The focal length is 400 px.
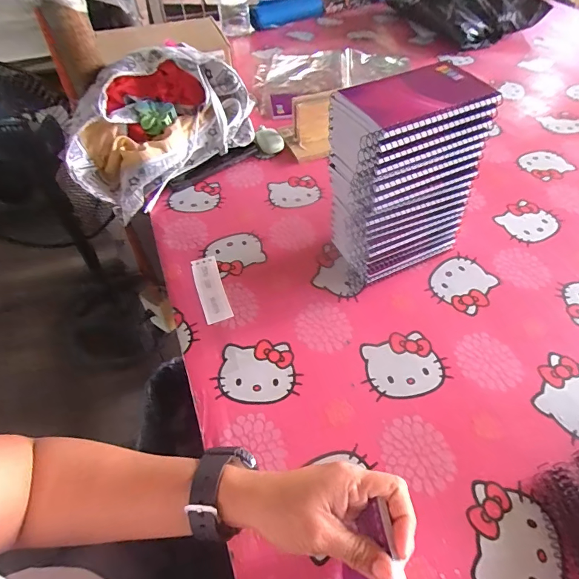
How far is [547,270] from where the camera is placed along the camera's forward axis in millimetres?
493

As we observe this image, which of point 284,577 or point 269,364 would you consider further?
point 269,364

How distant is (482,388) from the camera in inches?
15.66

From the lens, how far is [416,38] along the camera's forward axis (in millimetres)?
979

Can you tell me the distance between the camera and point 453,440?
36.9 centimetres

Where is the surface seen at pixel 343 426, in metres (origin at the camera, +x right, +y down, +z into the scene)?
(0.052, 0.131, 0.379)

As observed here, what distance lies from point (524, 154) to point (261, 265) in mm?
481

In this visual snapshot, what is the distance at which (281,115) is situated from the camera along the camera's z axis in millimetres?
748

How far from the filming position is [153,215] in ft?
1.944

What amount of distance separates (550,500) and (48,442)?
42.9 cm

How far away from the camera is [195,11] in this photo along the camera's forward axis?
1.221 metres

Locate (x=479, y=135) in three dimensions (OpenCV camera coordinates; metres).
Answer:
(0.186, -0.150, 0.387)

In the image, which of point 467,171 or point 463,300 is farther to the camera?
point 463,300

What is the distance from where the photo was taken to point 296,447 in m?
0.372

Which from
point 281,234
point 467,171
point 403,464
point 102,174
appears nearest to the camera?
point 403,464

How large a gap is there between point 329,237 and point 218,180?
0.226 meters

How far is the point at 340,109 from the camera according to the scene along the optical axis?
38.0cm

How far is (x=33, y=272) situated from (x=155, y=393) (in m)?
0.962

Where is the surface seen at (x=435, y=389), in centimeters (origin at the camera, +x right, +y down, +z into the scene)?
(14.8, 10.2, 40.1)

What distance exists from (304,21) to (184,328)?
39.61 inches

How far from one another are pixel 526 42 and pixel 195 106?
0.824 metres

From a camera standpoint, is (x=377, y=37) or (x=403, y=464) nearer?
(x=403, y=464)

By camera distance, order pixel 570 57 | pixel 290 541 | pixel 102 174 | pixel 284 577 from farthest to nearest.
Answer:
pixel 570 57
pixel 102 174
pixel 284 577
pixel 290 541
